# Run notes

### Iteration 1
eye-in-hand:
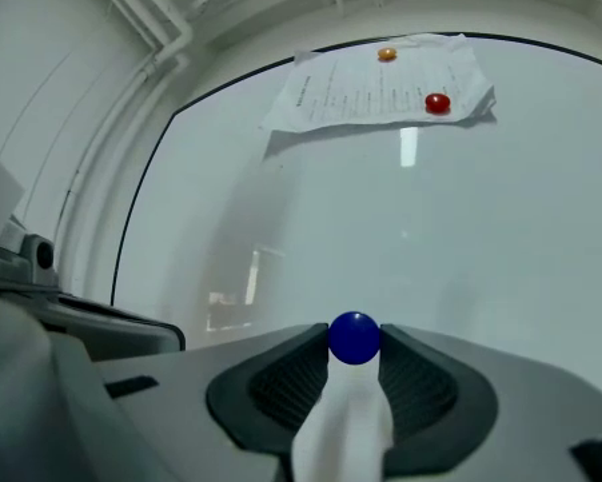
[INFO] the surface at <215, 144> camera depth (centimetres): 33.4
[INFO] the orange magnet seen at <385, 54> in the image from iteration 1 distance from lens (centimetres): 21.9
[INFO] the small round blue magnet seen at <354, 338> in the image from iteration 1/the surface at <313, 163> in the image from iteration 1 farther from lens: surface at <313, 163> in the image from iteration 1

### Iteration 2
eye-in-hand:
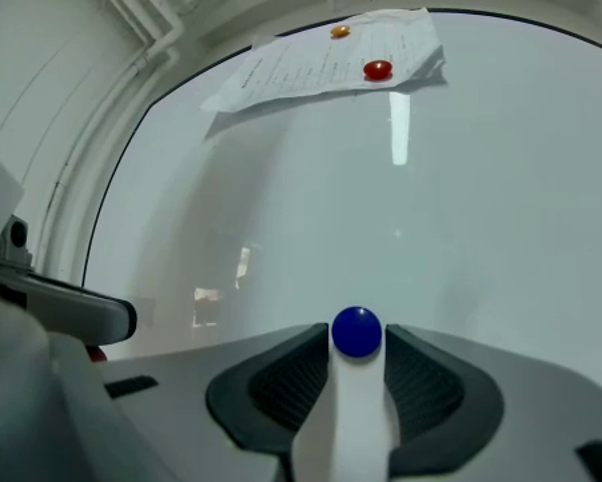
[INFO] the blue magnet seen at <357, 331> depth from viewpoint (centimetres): 11.0
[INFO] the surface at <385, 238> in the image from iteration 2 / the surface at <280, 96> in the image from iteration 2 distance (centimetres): 19.7
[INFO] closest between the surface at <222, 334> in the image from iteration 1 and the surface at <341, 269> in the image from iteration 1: surface at <341, 269> in the image from iteration 1
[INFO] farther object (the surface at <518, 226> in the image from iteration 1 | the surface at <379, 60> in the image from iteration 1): surface at <379, 60> in the image from iteration 1
